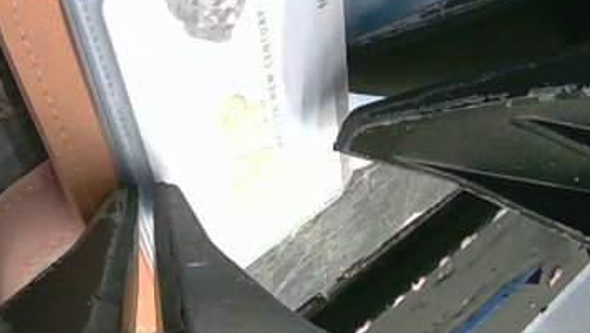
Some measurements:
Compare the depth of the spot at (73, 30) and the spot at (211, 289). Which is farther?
spot at (73, 30)
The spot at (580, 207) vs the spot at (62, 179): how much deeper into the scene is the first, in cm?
5.0
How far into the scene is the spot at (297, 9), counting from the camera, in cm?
15.2
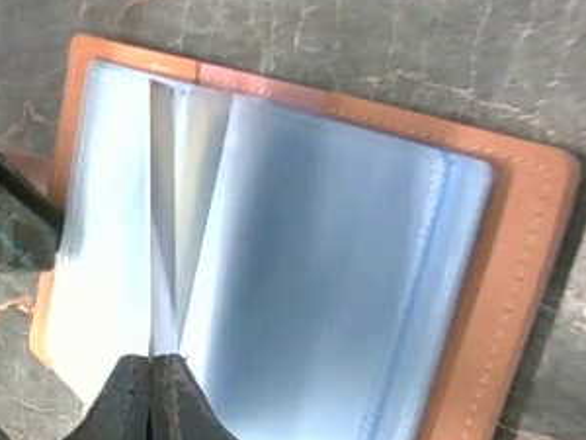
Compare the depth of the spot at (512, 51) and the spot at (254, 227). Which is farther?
spot at (254, 227)
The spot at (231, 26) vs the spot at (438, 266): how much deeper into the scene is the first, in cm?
4.7
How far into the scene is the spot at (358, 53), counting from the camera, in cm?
18.9
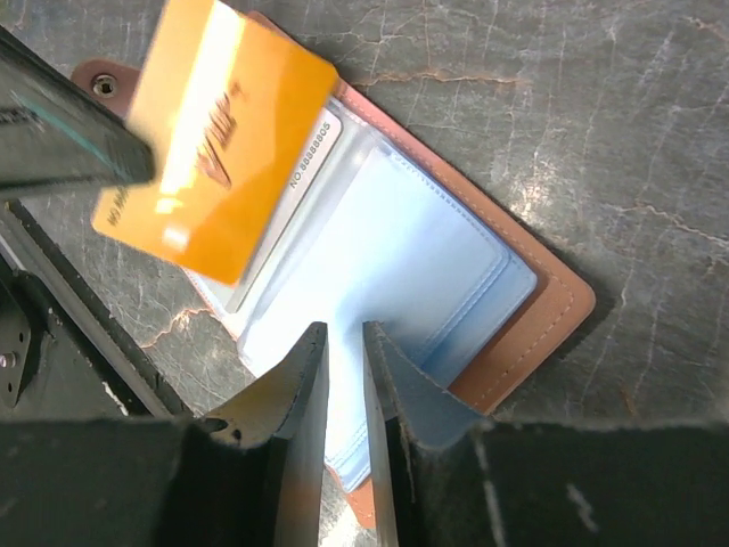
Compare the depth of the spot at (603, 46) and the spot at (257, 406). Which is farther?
spot at (603, 46)
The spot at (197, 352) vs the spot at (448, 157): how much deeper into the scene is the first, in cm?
6.9
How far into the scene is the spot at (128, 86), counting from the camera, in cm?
16.3
